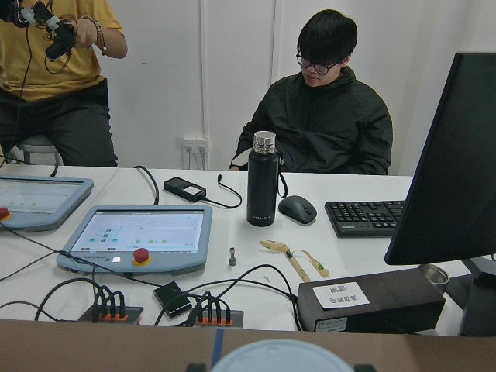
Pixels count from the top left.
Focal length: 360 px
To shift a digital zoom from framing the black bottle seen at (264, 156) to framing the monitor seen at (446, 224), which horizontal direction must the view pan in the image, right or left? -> right
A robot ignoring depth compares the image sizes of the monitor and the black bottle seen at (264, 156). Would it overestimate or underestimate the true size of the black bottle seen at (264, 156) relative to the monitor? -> underestimate
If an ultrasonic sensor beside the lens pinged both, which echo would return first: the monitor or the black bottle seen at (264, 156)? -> the monitor
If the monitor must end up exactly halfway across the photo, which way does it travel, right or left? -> left
